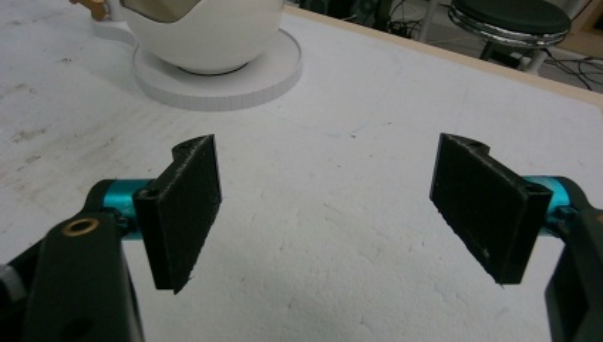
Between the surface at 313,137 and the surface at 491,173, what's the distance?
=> 17.5 centimeters
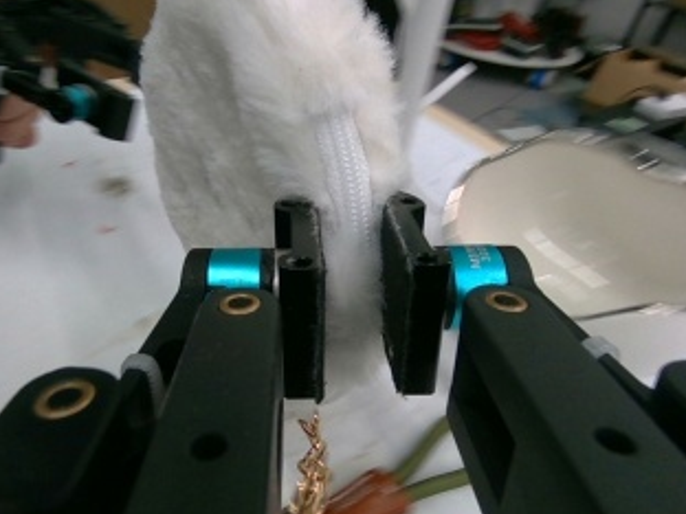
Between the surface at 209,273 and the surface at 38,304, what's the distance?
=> 23.2 centimeters
